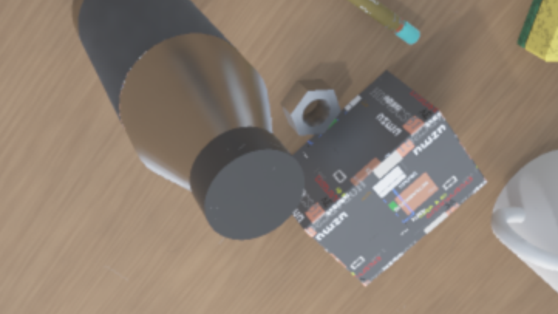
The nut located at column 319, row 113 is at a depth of 37.0 cm.
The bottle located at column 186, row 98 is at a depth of 20.0 cm.
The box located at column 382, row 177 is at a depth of 35.1 cm.
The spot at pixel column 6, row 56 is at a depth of 28.9 cm.
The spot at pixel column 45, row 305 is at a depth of 36.7 cm.
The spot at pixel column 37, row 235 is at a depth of 34.2 cm.
